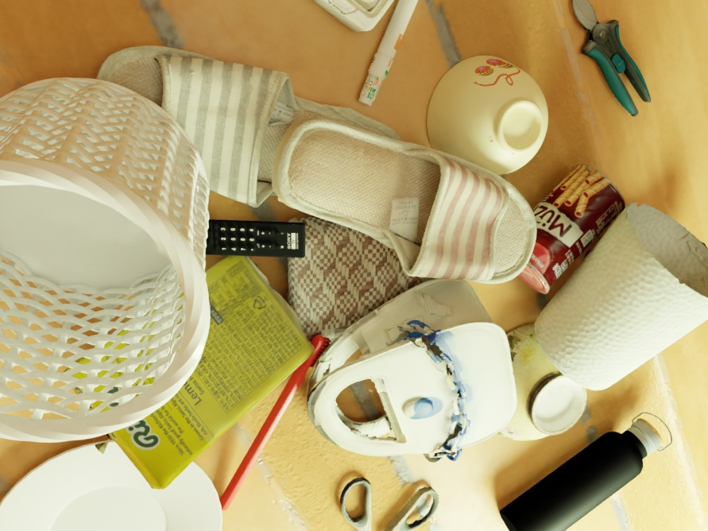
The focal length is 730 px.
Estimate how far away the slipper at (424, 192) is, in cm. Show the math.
Edges: (273, 164), (532, 249)
True size across the line of sight ≈ 23.6 cm
Size in the image = √((532 - 273)² + (249 - 164)²) = 273 px
Distance = focal length · true size / size in the image = 730 · 23.6 / 273 = 63.1 cm
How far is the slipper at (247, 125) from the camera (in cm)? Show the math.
Edges: (98, 74), (398, 137)
True size across the line of sight ≈ 25.8 cm
Size in the image = √((398 - 98)² + (137 - 74)²) = 307 px
Distance = focal length · true size / size in the image = 730 · 25.8 / 307 = 61.3 cm
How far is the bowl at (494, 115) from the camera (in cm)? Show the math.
Edges: (433, 90), (545, 136)
True size across the line of sight ≈ 11.4 cm
Size in the image = √((545 - 433)² + (136 - 90)²) = 121 px
Distance = focal length · true size / size in the image = 730 · 11.4 / 121 = 68.8 cm
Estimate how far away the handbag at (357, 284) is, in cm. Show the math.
Edges: (287, 279), (426, 279)
True size across the line of sight ≈ 13.3 cm
Size in the image = 426 - 287 = 139 px
Distance = focal length · true size / size in the image = 730 · 13.3 / 139 = 69.8 cm
